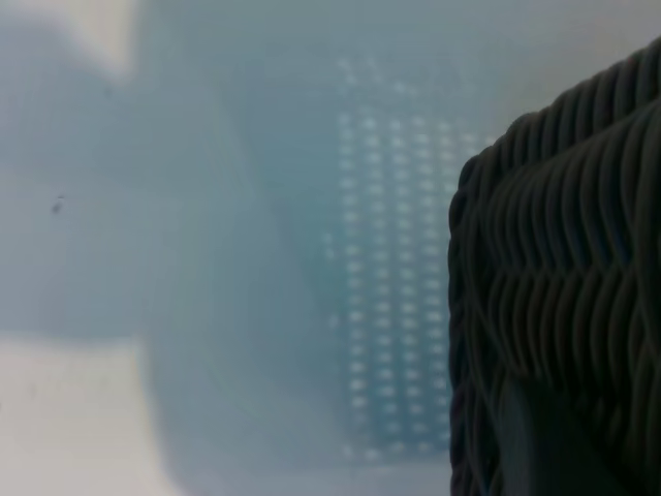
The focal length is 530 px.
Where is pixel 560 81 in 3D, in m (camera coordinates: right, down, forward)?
(0.037, -0.025, 0.090)

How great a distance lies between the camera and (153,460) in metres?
0.062

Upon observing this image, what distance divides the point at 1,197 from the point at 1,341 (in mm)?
16

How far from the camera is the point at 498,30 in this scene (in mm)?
86

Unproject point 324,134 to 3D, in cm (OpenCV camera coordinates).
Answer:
(-0.2, -1.4, 7.3)

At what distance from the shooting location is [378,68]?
7.7 centimetres

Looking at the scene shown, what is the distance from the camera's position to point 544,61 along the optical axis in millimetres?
89

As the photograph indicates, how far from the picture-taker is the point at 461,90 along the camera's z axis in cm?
8.2

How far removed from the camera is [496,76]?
0.085m

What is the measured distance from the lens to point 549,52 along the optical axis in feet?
0.294

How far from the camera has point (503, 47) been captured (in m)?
0.086

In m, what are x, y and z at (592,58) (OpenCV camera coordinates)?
(0.044, -0.030, 0.093)

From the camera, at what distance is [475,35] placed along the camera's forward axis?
8.4 centimetres

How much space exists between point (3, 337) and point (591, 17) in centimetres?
10.1

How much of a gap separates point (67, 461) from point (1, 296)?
2.0cm
